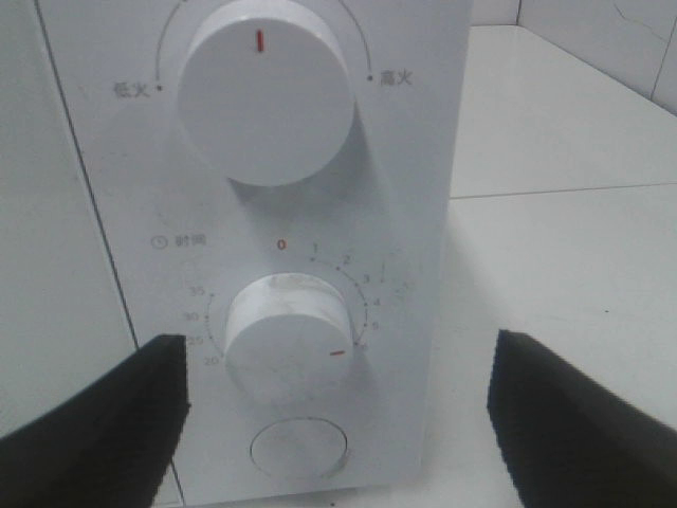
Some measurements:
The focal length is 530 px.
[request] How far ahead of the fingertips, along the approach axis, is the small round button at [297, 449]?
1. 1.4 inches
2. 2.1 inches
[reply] 2
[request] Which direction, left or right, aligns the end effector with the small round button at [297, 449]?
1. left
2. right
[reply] 1
